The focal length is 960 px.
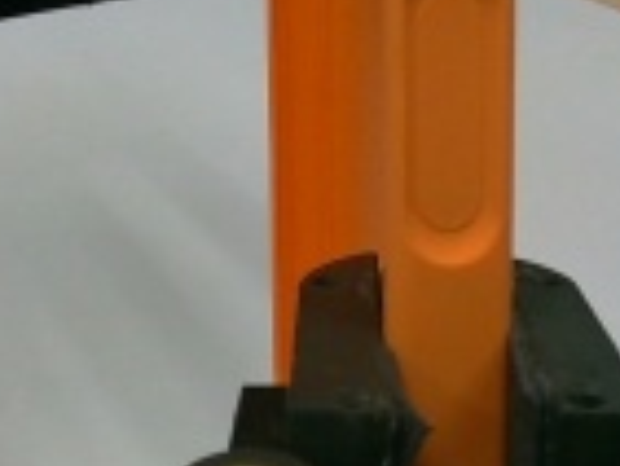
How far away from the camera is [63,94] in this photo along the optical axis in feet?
1.421

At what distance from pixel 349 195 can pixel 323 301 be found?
0.106ft

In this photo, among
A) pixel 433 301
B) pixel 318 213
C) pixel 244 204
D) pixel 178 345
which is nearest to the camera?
pixel 433 301

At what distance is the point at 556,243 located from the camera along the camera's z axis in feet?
1.064

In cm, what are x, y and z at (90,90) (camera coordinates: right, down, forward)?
(-9.8, -6.3, 43.6)

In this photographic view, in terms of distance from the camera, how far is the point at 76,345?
0.928 feet

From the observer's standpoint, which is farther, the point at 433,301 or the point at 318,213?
the point at 318,213

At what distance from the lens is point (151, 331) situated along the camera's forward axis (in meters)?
0.288

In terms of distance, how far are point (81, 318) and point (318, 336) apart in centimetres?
21.8

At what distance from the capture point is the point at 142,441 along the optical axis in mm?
248

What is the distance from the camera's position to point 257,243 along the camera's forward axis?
0.328 m

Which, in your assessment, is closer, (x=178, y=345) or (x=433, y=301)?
(x=433, y=301)

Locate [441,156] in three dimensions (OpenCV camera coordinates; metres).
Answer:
(0.011, -0.006, 0.081)

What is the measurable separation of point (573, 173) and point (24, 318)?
20.8 cm

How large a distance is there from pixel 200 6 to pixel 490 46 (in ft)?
1.530

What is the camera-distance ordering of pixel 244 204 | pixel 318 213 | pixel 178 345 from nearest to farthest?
1. pixel 318 213
2. pixel 178 345
3. pixel 244 204

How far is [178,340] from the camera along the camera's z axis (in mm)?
283

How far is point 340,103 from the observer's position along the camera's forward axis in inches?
4.87

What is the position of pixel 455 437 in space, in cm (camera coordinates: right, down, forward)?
(1.3, 1.9, 8.5)

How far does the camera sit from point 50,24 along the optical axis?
0.507m

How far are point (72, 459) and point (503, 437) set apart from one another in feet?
0.592
